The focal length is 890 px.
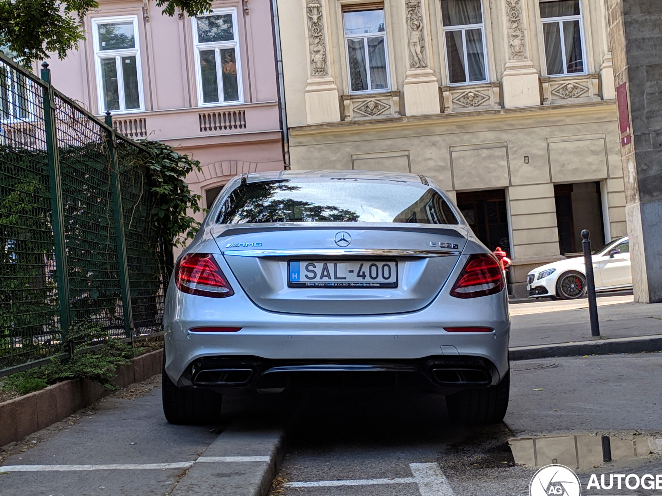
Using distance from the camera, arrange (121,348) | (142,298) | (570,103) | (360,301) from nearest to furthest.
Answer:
(360,301) < (121,348) < (142,298) < (570,103)

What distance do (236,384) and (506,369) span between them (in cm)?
150

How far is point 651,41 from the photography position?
12770 mm

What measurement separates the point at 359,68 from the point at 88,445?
2019 cm

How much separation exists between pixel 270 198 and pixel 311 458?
1.51m

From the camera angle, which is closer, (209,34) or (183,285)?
(183,285)

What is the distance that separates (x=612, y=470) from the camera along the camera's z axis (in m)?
3.89

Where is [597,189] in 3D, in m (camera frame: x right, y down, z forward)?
(7.36, -1.62, 24.41)

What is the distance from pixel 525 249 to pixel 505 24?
6060 millimetres

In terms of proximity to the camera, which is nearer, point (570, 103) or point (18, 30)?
point (18, 30)

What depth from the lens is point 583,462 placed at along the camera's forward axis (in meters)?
4.11

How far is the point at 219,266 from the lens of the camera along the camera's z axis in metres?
4.61

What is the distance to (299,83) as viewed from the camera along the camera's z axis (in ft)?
77.2

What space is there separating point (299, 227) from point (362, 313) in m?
0.56

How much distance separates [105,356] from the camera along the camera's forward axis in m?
6.43

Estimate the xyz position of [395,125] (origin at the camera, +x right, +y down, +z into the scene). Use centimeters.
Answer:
(170, -325, 2331)

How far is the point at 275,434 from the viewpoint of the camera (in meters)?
4.71

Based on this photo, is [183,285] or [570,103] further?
[570,103]

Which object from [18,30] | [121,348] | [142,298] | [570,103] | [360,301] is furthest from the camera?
[570,103]

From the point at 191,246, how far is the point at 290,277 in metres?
0.65

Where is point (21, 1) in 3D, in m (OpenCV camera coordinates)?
(-4.51, -3.60, 12.90)

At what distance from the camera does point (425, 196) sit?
528 centimetres

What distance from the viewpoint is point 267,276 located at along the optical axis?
4546mm
